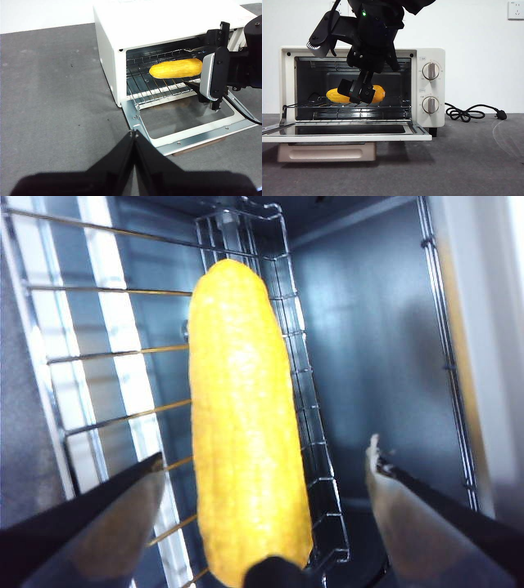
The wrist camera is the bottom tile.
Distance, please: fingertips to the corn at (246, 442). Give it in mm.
19 mm
